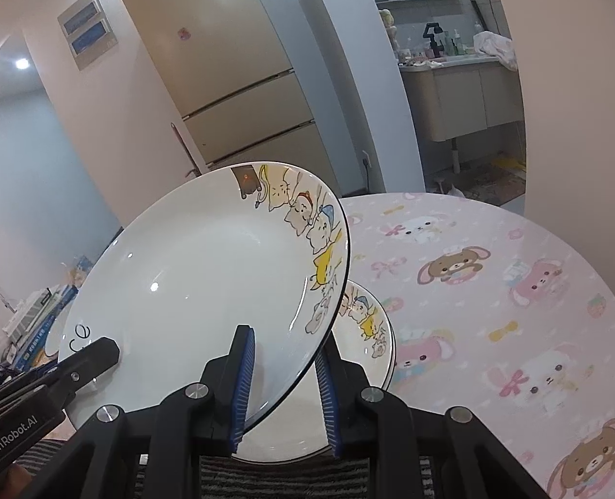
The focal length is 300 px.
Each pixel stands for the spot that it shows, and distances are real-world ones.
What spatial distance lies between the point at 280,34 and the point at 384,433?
1.870 metres

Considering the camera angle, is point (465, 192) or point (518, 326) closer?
point (518, 326)

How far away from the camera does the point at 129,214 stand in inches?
70.80

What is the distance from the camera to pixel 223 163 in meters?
1.260

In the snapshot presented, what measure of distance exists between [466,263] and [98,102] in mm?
2044

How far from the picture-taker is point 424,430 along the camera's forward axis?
0.066 m

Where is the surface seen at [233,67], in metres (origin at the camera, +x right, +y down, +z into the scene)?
(-0.287, -0.757, 1.036)

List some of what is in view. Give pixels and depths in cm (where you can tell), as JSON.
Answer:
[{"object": "pink cartoon tablecloth", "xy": [502, 291], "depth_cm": 26.3}, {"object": "wall", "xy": [575, 78]}]

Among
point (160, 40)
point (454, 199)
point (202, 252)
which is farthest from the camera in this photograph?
point (160, 40)

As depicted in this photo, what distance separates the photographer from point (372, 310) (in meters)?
0.263

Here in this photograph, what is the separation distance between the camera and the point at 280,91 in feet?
3.696

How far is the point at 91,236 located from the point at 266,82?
2988 mm

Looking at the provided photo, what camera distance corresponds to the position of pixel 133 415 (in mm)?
65

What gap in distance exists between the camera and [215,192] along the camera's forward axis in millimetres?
220

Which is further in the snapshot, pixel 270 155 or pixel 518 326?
pixel 270 155

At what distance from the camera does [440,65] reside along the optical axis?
1150mm

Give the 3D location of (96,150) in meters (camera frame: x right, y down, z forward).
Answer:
(-1.366, -0.674, 1.517)

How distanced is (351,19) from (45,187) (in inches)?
127.57
